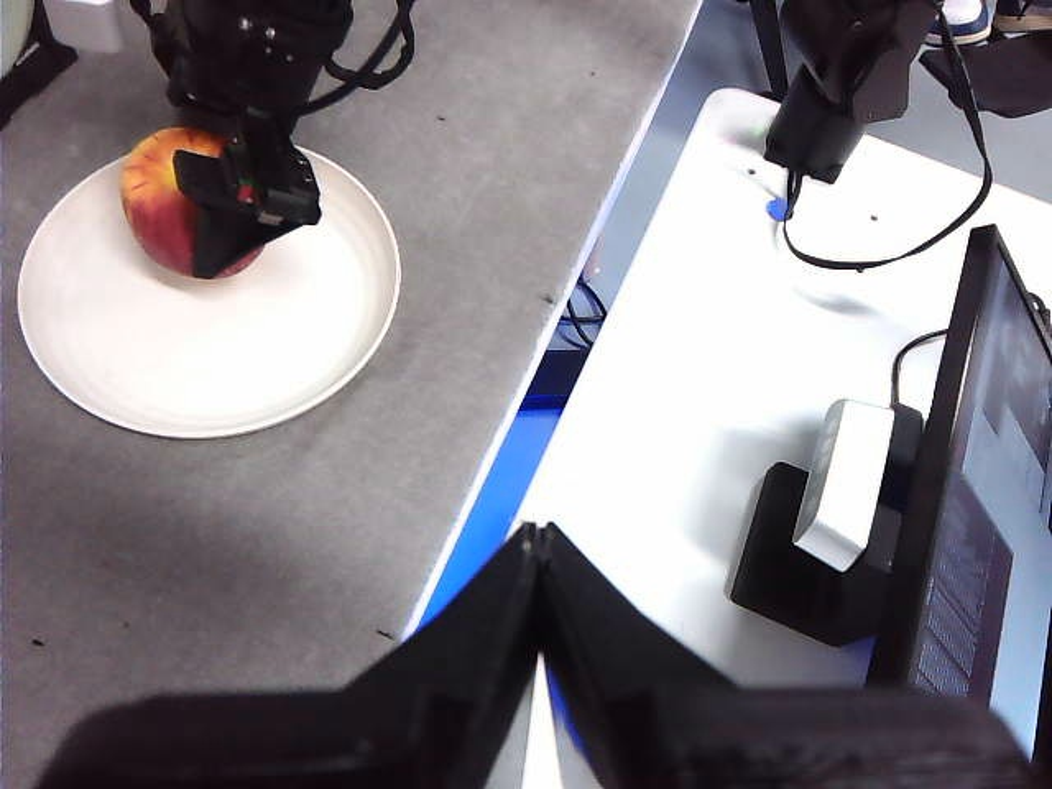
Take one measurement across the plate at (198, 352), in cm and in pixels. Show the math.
Actual size ≈ 21.3 cm
Edge pixels: (25, 254), (390, 324)
Size in pixels = sqrt((390 - 25)^2 + (324 - 254)^2) = 372 px
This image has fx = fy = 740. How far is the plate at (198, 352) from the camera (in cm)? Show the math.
Distance = focal length * actual size / size in pixels = 740 * 21.3 / 372 = 42.4 cm
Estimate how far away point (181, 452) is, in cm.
40.7
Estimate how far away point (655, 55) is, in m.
0.591
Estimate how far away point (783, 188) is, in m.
0.555
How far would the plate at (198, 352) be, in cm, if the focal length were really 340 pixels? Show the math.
Distance = focal length * actual size / size in pixels = 340 * 21.3 / 372 = 19.5 cm
